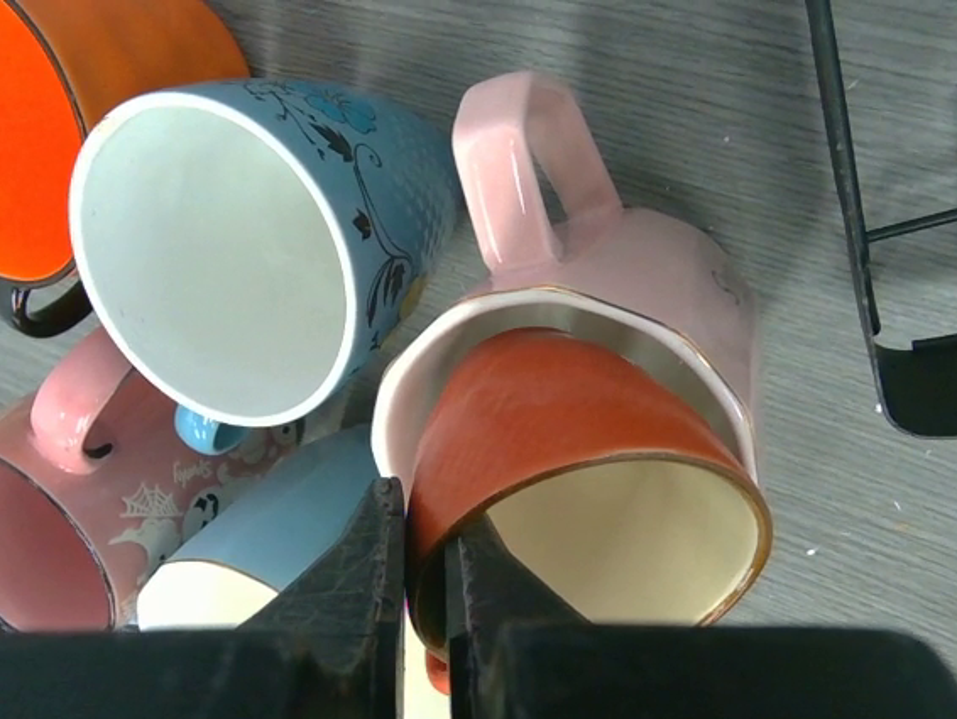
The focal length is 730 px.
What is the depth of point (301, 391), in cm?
18.1
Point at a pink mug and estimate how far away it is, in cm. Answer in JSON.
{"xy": [66, 491], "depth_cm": 22.1}
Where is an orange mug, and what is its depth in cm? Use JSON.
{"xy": [570, 452], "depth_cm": 10.9}
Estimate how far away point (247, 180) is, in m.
0.172
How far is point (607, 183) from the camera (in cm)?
18.4
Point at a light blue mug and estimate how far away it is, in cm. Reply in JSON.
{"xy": [266, 198], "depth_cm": 17.4}
